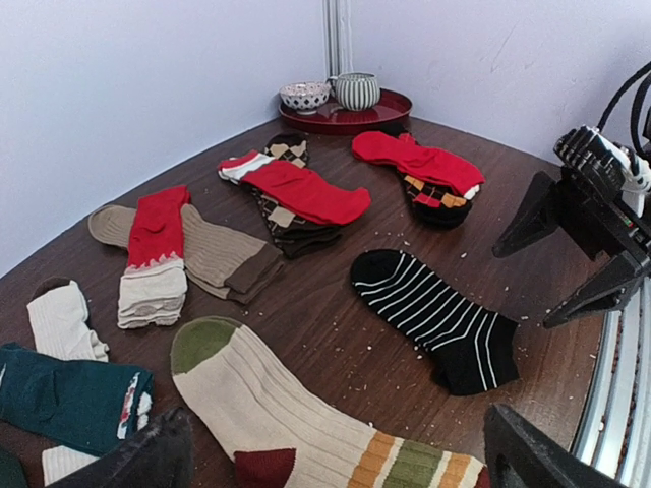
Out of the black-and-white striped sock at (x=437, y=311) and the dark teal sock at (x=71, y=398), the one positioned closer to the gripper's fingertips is the black-and-white striped sock.
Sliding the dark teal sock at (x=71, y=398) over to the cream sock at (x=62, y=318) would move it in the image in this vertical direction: up.
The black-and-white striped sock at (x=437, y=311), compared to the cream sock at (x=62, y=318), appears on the right side in the image.
